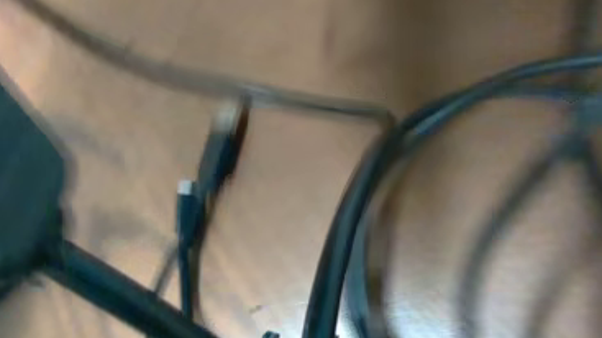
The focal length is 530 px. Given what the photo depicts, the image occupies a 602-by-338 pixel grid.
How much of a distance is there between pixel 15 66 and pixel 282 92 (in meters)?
0.235

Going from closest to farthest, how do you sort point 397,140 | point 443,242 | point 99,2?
point 443,242 → point 397,140 → point 99,2

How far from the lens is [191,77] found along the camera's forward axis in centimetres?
27.8

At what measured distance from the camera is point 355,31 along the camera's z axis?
0.234m

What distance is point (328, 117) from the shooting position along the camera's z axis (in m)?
0.227

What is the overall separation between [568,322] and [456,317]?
0.033 meters

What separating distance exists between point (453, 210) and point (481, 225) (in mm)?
11

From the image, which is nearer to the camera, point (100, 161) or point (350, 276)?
point (350, 276)

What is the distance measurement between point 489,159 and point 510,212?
20 millimetres

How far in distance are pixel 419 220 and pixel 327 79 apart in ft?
0.249

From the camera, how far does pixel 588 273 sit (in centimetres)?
16.3

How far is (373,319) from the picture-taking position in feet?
0.629

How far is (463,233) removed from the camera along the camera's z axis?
0.185 meters

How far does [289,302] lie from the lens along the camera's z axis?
0.690 feet

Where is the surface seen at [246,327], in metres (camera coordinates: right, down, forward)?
(-0.023, 0.066, 0.217)

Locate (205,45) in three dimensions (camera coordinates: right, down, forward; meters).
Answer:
(-0.049, -0.063, 0.279)

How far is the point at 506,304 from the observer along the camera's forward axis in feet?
0.563

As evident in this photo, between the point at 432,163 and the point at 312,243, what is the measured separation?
0.183 feet

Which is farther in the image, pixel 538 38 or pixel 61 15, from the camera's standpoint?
pixel 61 15

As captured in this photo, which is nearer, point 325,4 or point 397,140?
point 397,140

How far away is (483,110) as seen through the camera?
7.69 inches

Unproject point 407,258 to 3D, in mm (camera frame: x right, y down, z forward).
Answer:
(38, 33, 192)

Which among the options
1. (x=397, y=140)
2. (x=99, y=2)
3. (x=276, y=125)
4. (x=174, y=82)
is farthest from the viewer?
(x=99, y=2)
